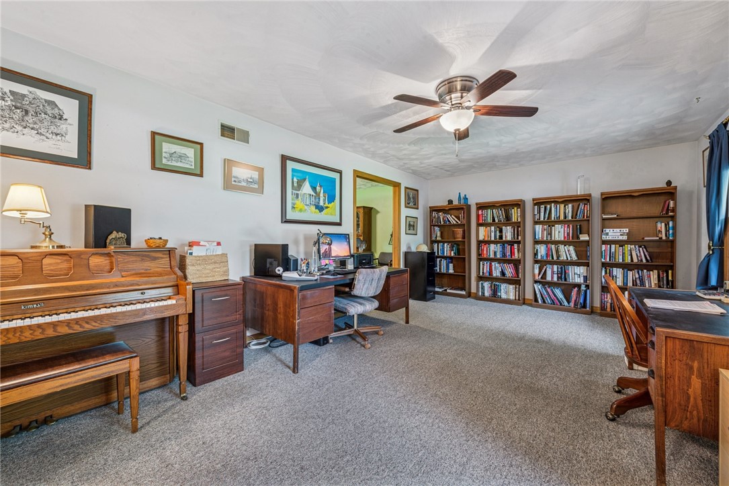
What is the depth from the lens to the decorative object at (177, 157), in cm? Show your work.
Edge pixels: (151, 150), (203, 158)
Real size across the line of sight ≈ 46.4 cm
Size in pixels = √((203 − 151)² + (158 − 150)²) = 53 px
Focal length ≈ 280 px
Depth = focal length × real size ÷ size in pixels = 280 × 46.4 ÷ 53 = 245.1 cm
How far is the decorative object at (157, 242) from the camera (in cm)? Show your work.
Edge pixels: (144, 241), (168, 241)
Real size across the line of sight ≈ 18.9 cm
Size in pixels = 168 − 144 = 24 px
Depth = focal length × real size ÷ size in pixels = 280 × 18.9 ÷ 24 = 220.5 cm
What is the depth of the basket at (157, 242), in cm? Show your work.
Edge pixels: (144, 242), (168, 242)
Real size across the line of sight ≈ 18.8 cm
Size in pixels = 168 − 144 = 24 px
Depth = focal length × real size ÷ size in pixels = 280 × 18.8 ÷ 24 = 219.3 cm
